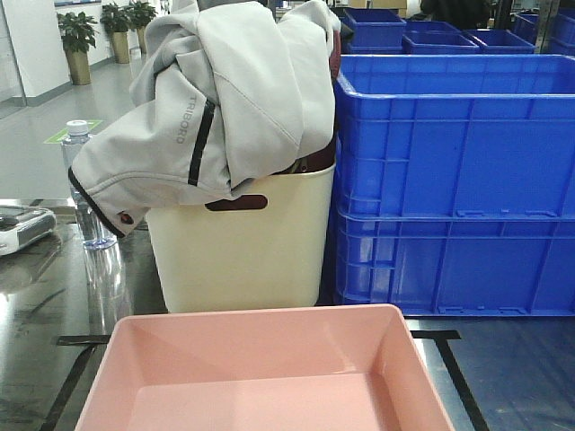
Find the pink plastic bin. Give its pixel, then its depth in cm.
(365, 357), 54.4 cm
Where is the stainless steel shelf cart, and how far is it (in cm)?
(56, 296), 70.1 cm
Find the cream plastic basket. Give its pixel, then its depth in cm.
(275, 255), 58.6 cm
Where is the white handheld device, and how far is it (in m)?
(19, 227), 0.788 m
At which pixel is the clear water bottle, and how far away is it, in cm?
(77, 136), 74.3 cm
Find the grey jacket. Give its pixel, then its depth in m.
(226, 96), 0.411 m
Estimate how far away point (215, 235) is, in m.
0.565
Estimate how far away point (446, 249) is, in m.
0.606
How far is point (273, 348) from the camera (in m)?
0.530
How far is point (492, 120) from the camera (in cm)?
52.6
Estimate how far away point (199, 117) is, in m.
0.412
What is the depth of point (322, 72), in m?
0.493
